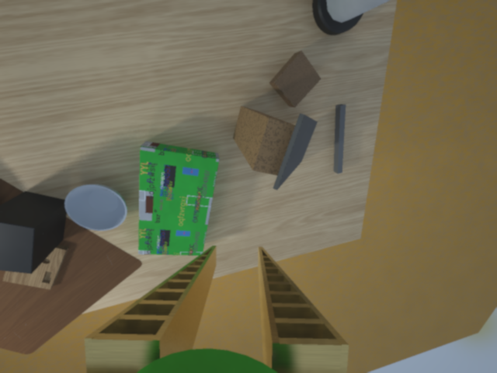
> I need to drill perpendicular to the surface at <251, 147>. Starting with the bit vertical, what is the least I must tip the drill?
90°
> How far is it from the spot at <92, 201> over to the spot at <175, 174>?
184 mm
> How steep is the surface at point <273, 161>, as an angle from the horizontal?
0°
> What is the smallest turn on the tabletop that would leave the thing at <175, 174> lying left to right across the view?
77°
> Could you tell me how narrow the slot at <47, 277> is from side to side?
14 mm
